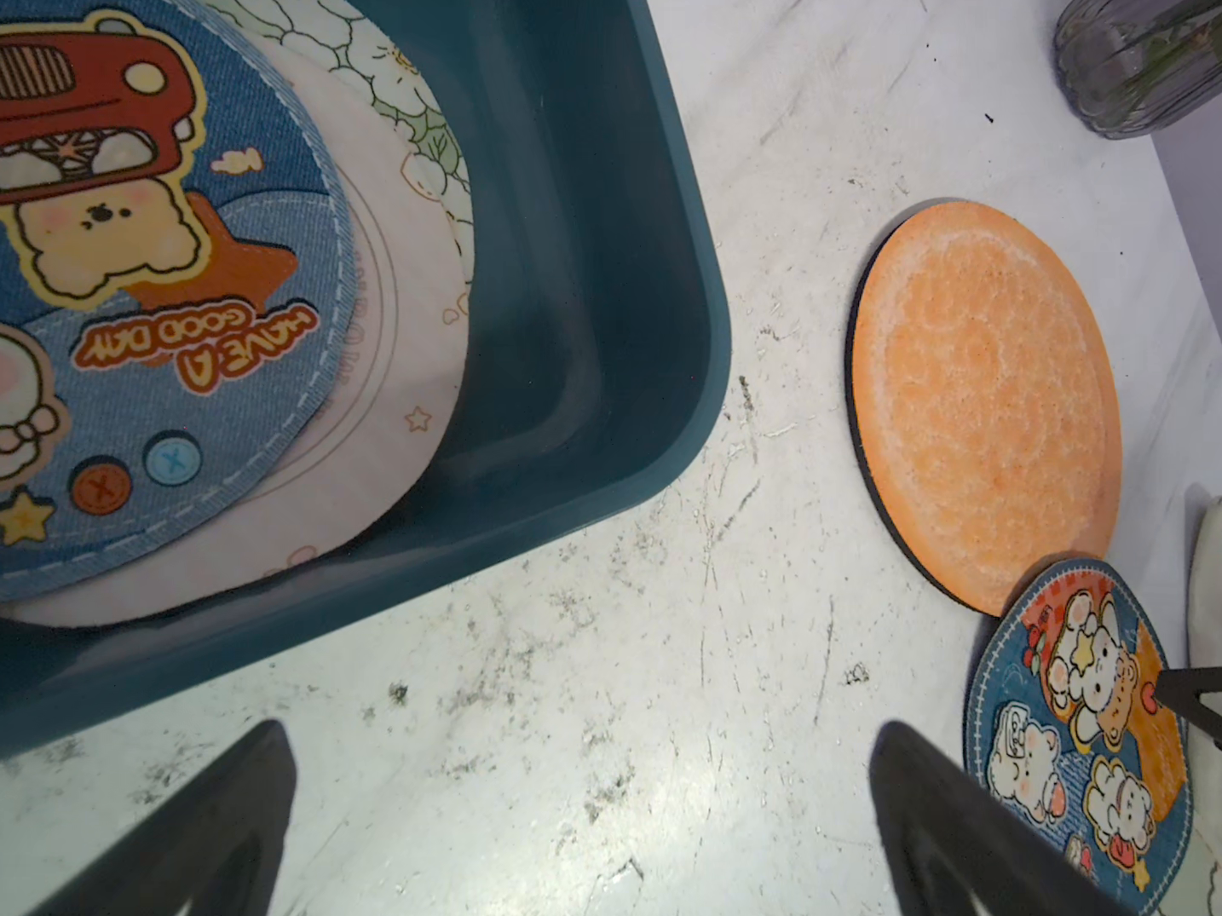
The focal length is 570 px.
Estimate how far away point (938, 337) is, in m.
0.304
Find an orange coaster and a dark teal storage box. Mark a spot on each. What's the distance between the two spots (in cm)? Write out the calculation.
Orange coaster: pixel (981, 381), depth ≈ 31.1 cm
Dark teal storage box: pixel (515, 12), depth ≈ 22.5 cm
Gap across the image ≈ 27.4 cm
Depth gap = 31.1 − 22.5 = 8.6 cm
Distance = √(gap across the image² + depth gap²) = √(27.4² + 8.6²) = 28.7 cm
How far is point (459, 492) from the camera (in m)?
0.194
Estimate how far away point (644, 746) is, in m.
0.220
